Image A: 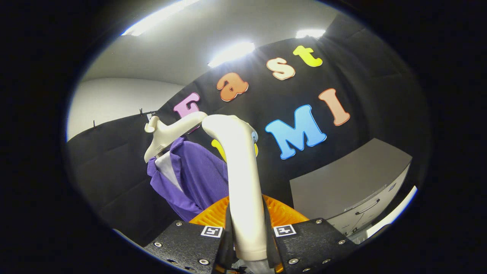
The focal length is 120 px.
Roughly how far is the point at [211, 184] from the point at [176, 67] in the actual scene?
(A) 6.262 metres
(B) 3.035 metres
(B)

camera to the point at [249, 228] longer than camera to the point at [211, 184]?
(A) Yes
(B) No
(B)

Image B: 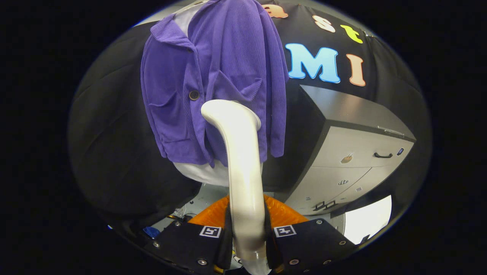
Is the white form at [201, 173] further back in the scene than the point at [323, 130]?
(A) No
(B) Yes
(B)

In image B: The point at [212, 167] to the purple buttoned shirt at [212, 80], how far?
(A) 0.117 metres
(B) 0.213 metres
(B)

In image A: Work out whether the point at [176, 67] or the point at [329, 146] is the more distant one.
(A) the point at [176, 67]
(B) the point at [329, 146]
(A)

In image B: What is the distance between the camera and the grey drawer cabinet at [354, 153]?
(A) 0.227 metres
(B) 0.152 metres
(A)

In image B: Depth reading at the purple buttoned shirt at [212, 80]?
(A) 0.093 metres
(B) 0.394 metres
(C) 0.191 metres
(C)

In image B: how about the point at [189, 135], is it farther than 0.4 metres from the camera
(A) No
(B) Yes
(A)

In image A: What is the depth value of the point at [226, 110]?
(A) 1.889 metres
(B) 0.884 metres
(B)

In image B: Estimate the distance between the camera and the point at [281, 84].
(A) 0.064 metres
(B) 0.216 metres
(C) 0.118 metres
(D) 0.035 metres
(B)

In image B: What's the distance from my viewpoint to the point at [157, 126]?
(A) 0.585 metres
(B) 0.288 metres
(B)

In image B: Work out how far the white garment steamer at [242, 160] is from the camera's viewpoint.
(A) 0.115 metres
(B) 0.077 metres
(A)

